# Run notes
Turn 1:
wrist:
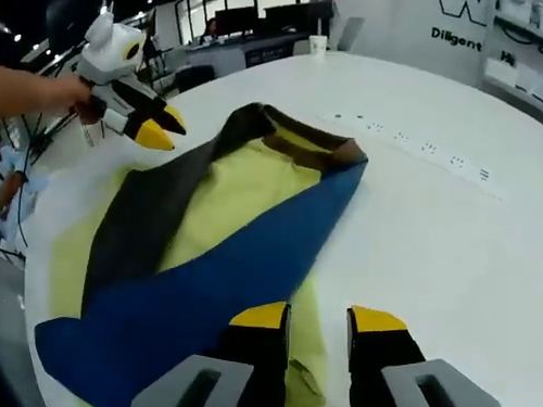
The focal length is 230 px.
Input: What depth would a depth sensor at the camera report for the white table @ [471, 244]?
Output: about 13.9 cm
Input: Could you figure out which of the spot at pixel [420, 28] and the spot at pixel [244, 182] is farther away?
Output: the spot at pixel [420, 28]
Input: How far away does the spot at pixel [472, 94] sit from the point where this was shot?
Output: about 40.9 cm
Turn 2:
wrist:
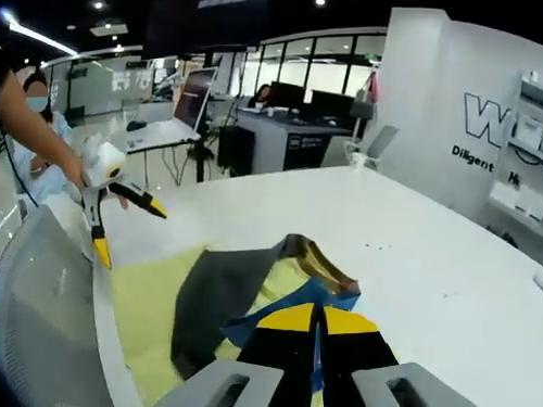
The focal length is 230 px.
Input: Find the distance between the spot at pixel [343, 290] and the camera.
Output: about 36.4 cm
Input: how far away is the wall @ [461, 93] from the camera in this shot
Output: about 163.1 cm
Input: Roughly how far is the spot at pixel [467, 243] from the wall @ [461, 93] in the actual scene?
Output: about 219.8 cm
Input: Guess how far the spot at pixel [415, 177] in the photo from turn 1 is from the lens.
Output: about 20.7 cm
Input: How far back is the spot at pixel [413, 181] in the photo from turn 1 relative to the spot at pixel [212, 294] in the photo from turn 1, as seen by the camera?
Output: about 6.4 cm
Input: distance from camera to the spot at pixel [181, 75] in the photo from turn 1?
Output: about 218.6 cm
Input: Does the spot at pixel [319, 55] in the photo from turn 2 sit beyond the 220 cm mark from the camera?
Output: yes
